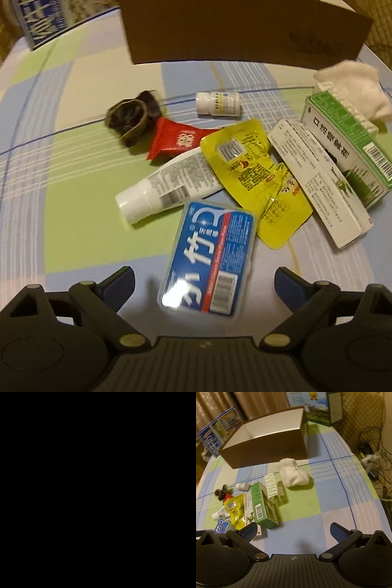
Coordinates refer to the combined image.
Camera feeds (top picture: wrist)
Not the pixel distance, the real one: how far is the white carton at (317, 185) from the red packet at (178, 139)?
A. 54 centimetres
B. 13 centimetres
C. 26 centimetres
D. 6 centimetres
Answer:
B
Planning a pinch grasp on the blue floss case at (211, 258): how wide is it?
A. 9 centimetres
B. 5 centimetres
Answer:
B
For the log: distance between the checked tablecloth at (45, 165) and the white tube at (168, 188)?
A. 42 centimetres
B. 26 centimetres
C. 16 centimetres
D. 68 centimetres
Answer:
C
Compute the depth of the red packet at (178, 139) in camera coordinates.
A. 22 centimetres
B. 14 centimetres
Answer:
A
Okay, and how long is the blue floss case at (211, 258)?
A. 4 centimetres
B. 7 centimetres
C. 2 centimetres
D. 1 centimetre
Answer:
B
